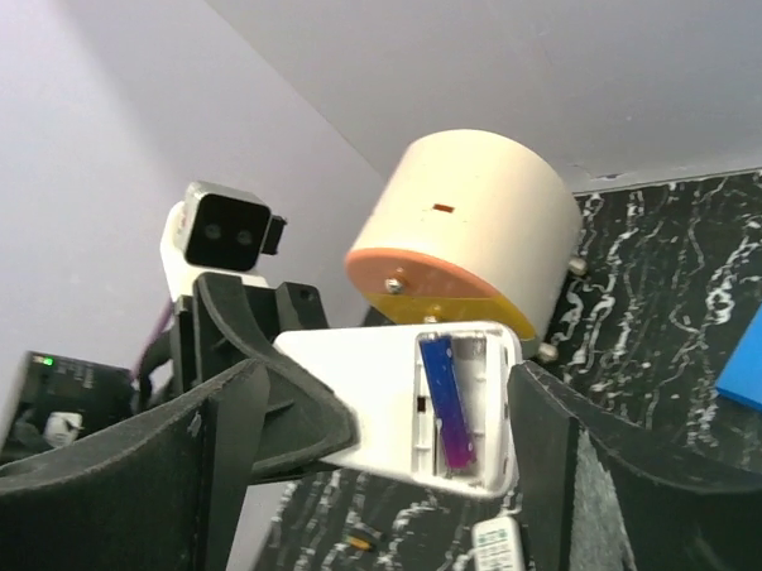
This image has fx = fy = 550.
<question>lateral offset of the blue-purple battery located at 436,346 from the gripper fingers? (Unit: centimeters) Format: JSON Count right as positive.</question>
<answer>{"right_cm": 1.6}</answer>
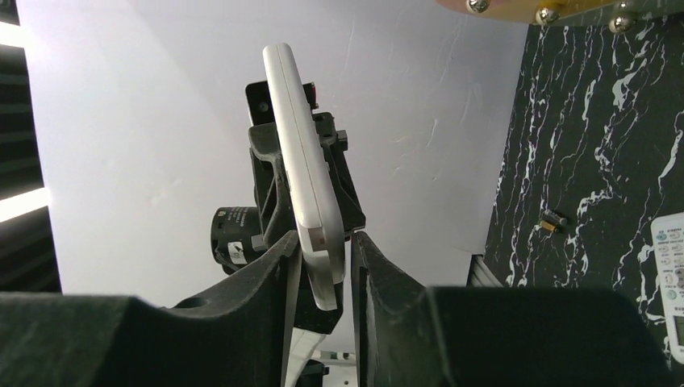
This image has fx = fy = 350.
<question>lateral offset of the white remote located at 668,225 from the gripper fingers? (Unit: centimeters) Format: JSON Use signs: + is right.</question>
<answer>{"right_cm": 31.5}</answer>
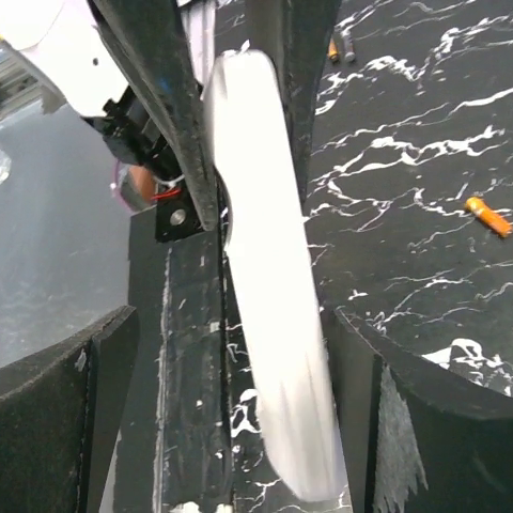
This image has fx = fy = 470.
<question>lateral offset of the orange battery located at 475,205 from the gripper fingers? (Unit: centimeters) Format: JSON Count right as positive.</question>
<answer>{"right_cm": 19.3}</answer>
